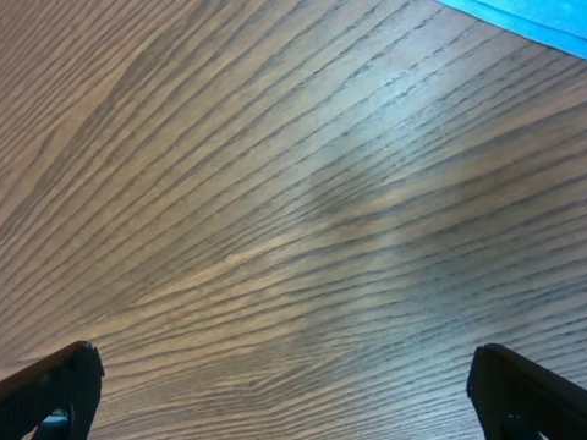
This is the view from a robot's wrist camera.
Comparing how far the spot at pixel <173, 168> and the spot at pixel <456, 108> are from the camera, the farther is the spot at pixel <173, 168>.
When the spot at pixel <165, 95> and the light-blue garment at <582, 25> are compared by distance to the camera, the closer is the light-blue garment at <582, 25>.
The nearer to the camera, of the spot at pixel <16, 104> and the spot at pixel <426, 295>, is the spot at pixel <426, 295>.
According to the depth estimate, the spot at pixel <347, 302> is 204 millimeters from the camera.
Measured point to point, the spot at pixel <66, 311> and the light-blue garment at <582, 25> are 328 millimeters apart.
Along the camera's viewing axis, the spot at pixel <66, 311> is 278 millimeters out.
